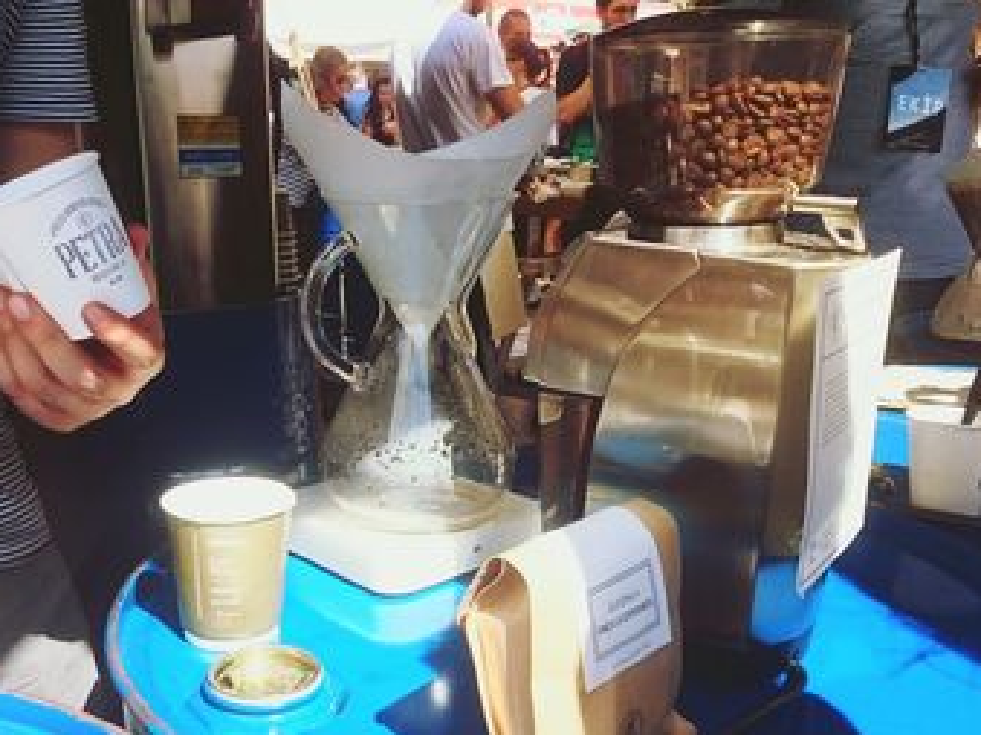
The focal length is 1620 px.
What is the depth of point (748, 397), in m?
0.851
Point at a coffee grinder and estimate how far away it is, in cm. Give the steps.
Location: (716, 319)
Edge pixels: (710, 13), (733, 649)
Size in pixels = sqrt((733 - 710)**2 + (649 - 13)**2) = 636 px
Real size ~ 35.0 cm
Distance from the camera = focal length * real size / size in pixels = 1620 * 35.0 / 636 = 89.2 cm
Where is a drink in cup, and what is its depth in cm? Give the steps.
Location: (230, 559)
Edge pixels: (227, 478), (230, 649)
Size in pixels = sqrt((230 - 227)**2 + (649 - 478)**2) = 171 px
Real size ~ 9.6 cm
Distance from the camera = focal length * real size / size in pixels = 1620 * 9.6 / 171 = 90.9 cm
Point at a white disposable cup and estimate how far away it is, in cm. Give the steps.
Location: (62, 241)
Edge pixels: (7, 183), (128, 313)
Size in pixels = sqrt((128 - 7)**2 + (313 - 183)**2) = 178 px
Real size ~ 9.2 cm
Distance from the camera = focal length * real size / size in pixels = 1620 * 9.2 / 178 = 83.7 cm
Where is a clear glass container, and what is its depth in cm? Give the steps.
Location: (716, 114)
Edge pixels: (597, 143), (840, 82)
Size in pixels = sqrt((840 - 597)**2 + (143 - 82)**2) = 251 px
Real size ~ 14.3 cm
Distance from the camera = focal length * real size / size in pixels = 1620 * 14.3 / 251 = 92.3 cm
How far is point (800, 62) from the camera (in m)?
0.935
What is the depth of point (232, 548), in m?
0.902
